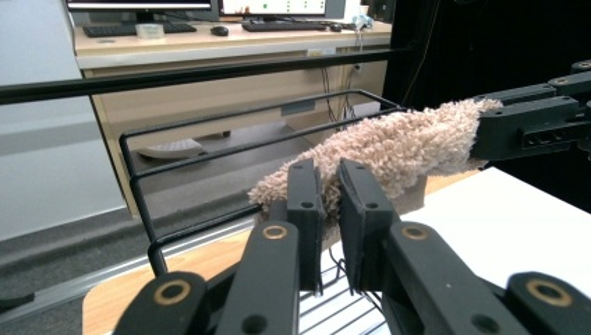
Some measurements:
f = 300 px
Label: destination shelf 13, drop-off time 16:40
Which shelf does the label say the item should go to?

The label says it should go to shelf 13.

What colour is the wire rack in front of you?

Black

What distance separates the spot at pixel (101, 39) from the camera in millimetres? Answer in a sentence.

The spot at pixel (101, 39) lies at roughly 1128 mm from the camera.

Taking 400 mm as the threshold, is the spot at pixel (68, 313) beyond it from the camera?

yes

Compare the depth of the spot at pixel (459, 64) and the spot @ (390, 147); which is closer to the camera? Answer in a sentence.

Comparing the spot at pixel (459, 64) and the spot @ (390, 147), the smaller distance from the camera belongs to the spot @ (390, 147).

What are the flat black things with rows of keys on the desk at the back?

Computer keyboards

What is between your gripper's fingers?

A fluffy beige towel

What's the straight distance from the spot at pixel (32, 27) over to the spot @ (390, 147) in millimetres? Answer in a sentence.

The actual distance between the spot at pixel (32, 27) and the spot @ (390, 147) is close to 1216 mm.

